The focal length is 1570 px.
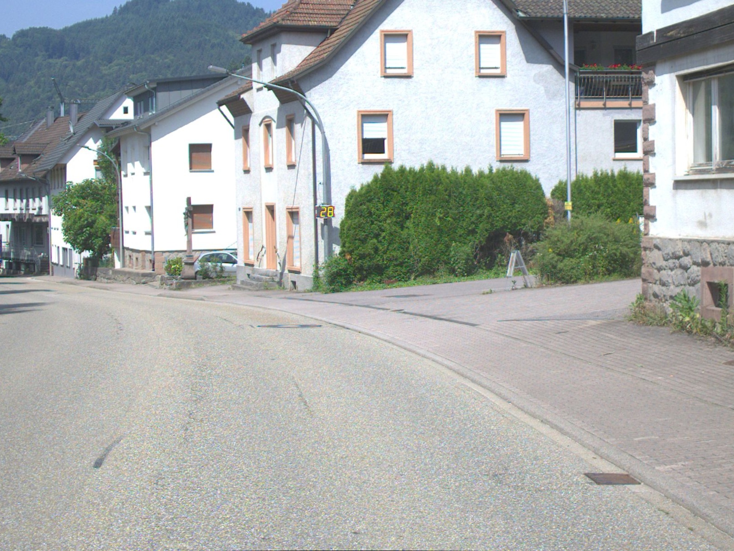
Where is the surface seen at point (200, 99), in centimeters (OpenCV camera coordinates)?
(-809, -848, 7614)

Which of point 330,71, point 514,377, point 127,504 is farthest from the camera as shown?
point 330,71

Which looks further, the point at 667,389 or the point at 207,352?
the point at 207,352

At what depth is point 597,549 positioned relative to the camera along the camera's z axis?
26.7 feet

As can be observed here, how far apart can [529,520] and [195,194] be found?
6869 cm

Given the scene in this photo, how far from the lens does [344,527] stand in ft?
28.7

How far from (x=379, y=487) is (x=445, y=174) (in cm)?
3900

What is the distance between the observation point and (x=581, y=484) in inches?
403

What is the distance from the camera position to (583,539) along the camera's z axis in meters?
8.40

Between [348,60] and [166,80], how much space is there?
1050 inches

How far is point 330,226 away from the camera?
52.8 meters

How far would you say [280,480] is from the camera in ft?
33.7

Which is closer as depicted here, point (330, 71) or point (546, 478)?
point (546, 478)

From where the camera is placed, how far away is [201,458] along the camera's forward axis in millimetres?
11387

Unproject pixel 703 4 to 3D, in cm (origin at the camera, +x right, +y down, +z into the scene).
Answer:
(433, -347, 2031)

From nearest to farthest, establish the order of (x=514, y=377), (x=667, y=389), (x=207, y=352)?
(x=667, y=389)
(x=514, y=377)
(x=207, y=352)

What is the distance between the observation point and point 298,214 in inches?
2203

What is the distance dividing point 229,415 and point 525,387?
3.65 metres

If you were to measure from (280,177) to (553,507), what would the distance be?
49786 millimetres

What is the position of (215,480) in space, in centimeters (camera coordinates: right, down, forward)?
(-100, 134, 1035)

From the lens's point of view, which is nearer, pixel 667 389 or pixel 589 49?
pixel 667 389

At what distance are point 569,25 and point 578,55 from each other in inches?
42.6

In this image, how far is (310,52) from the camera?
55830 mm
